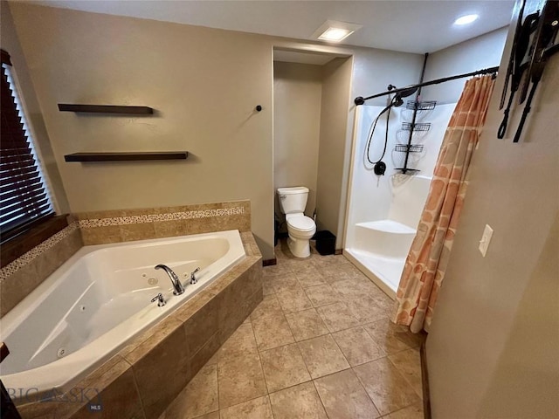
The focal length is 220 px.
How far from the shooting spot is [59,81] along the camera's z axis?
1.63m

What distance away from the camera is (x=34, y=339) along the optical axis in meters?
1.29

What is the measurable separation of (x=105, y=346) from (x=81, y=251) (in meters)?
1.22

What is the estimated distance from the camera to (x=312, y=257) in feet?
9.20

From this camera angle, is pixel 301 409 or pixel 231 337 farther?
pixel 231 337

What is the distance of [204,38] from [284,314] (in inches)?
93.3

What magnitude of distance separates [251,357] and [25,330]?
1297 millimetres

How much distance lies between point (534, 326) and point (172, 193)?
2299 millimetres

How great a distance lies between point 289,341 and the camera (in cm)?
167

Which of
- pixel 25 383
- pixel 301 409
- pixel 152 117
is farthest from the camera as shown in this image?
pixel 152 117

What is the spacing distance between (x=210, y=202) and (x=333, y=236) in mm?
1552

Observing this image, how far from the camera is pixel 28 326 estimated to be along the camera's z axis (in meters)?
1.26

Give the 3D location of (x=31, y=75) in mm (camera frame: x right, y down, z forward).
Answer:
(-1747, -946, 1585)

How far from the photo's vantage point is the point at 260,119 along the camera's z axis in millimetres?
2104

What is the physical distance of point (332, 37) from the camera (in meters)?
1.98

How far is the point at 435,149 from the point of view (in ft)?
7.80

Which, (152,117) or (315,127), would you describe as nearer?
(152,117)

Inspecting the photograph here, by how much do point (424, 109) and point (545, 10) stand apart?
1.89 metres

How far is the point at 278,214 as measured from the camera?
10.4 ft

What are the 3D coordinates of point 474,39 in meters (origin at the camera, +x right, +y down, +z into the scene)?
(1.68, -1.46, 1.93)

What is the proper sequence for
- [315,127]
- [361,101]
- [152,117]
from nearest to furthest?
[152,117] → [361,101] → [315,127]

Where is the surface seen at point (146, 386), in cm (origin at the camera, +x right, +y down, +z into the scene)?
(-67, 89, 113)

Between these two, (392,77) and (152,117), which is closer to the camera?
(152,117)
